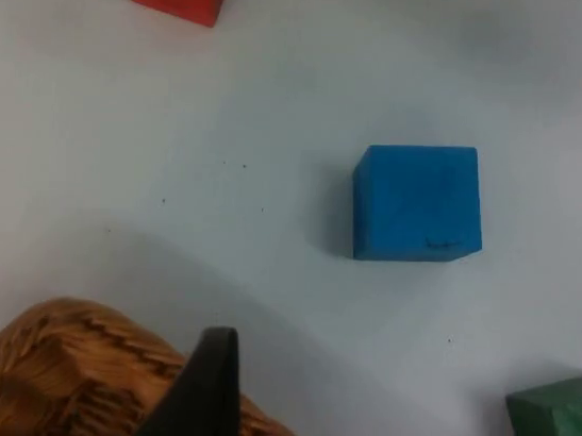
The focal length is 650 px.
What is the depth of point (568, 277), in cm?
33.4
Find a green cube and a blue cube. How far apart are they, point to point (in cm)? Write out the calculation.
Green cube: at (559, 408), depth: about 27.5 cm
Blue cube: at (415, 194), depth: about 29.5 cm
Offset in the image plane: about 10.5 cm
Depth offset = 29.5 - 27.5 = 2.0 cm
Straight-line distance = sqrt(offset in the image plane^2 + depth offset^2) = sqrt(10.5^2 + 2.0^2) = 10.7 cm
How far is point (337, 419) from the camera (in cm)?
31.7
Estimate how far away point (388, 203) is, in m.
0.294
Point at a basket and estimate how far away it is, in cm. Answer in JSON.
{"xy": [72, 369], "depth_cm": 29.1}
